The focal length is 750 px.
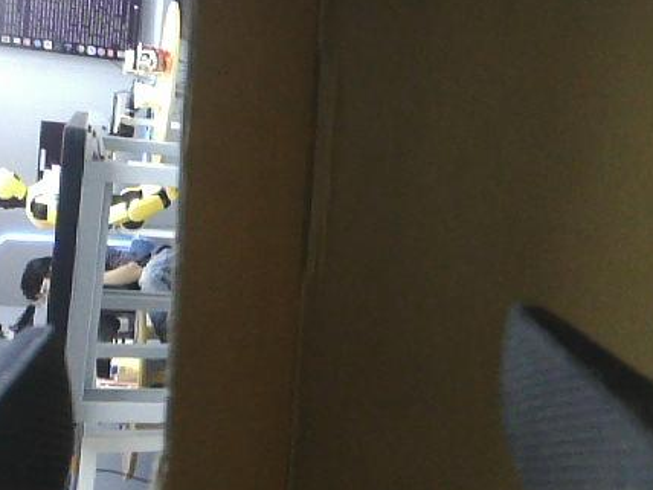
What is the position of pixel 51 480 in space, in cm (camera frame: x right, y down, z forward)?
(-4.0, 3.4, 11.2)

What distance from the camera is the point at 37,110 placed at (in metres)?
5.211

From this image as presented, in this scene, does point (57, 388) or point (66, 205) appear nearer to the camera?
point (57, 388)

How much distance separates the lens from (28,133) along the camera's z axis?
522.5 cm

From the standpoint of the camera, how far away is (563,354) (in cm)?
10.2

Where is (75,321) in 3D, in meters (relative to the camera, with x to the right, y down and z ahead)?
(-0.566, 0.172, 1.695)

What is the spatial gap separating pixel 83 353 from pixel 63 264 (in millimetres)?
217

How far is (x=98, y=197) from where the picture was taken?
164.2cm

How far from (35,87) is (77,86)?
0.283m

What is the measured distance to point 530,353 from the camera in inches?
4.34

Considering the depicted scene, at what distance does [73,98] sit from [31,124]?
13.85 inches

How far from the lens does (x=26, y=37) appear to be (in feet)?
16.669

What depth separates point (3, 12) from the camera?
500.2 centimetres

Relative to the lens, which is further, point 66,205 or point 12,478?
point 66,205

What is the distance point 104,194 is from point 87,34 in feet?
12.989

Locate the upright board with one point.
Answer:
(402, 150)

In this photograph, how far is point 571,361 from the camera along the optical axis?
0.100 m
